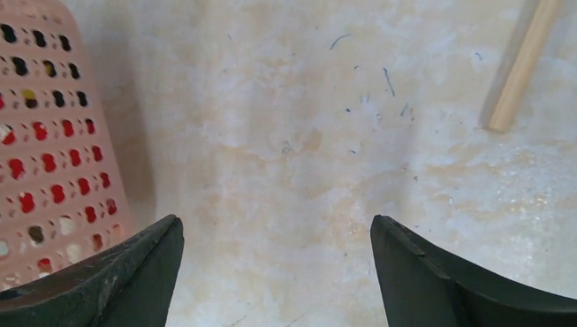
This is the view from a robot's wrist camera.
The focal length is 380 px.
Checking: how far is the point at x=204, y=149 from my camera right now?
A. 36.4 centimeters B. 17.5 centimeters C. 8.4 centimeters
A.

Which of these two is further from the camera: the point at x=79, y=56, the point at x=497, y=6?
A. the point at x=497, y=6 B. the point at x=79, y=56
B.

whether the point at x=265, y=244 is farther from the viewer than the point at x=34, y=117
A. No B. Yes
B.

The point at x=307, y=28 — depth?
A. 69.6 centimeters B. 148.3 centimeters C. 32.7 centimeters
C.

Let me know whether the point at x=385, y=284 is farther from the camera than 26 centimeters.
A. No B. Yes
A.

